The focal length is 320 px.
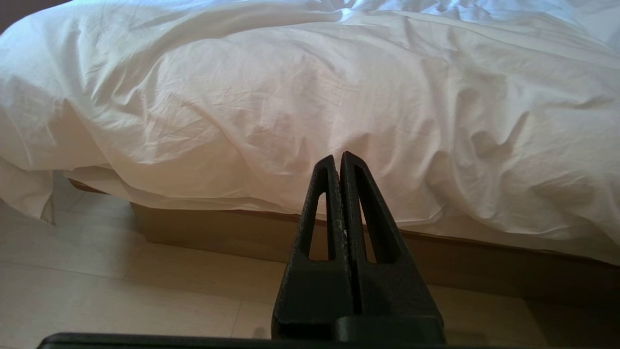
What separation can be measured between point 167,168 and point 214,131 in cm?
10.6

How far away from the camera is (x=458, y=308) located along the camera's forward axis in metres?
0.889

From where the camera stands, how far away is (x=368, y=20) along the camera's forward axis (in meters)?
0.669

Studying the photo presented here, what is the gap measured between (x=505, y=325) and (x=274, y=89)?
34.25 inches

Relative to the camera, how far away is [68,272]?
883 mm

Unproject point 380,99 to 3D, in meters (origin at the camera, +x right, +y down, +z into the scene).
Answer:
(0.112, -0.124, 0.500)

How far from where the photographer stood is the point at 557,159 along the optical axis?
0.481 m

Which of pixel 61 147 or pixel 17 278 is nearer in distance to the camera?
pixel 61 147

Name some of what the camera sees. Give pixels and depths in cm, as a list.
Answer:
- floor [121,291]: 85.3 cm

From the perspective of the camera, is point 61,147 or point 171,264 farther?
point 171,264

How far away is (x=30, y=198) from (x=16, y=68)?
0.972 ft

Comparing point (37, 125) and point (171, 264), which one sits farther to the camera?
point (171, 264)

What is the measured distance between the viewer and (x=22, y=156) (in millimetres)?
610

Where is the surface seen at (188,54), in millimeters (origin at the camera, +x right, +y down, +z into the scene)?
(-209, -215, 551)

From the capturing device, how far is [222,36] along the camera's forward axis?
1.995ft

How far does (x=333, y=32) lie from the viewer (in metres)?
0.612

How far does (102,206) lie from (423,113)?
104.1cm

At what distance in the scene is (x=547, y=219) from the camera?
54.2cm
